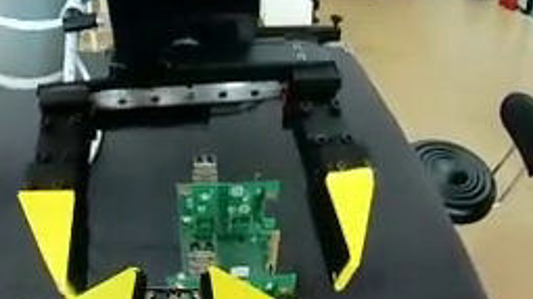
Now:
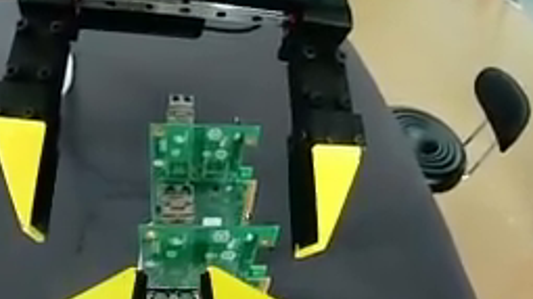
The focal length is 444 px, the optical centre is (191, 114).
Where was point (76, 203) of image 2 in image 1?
[109, 259]
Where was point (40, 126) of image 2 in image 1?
[69, 194]
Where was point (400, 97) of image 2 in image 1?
[426, 131]
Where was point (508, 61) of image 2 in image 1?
out of view
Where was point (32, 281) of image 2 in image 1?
out of view
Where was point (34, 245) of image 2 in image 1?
out of view
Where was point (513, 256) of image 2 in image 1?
out of view
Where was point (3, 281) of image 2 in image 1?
out of view
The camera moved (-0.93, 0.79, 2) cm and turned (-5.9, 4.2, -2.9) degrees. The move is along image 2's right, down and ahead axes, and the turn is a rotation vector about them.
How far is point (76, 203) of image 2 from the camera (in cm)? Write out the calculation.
Same point in image 1: (109, 259)
Lens distortion: too large to triangulate
Estimated depth ≈ 39.5 cm
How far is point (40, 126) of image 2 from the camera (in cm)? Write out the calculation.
Same point in image 1: (69, 194)
Lens distortion: too large to triangulate
Estimated depth ≈ 13.5 cm
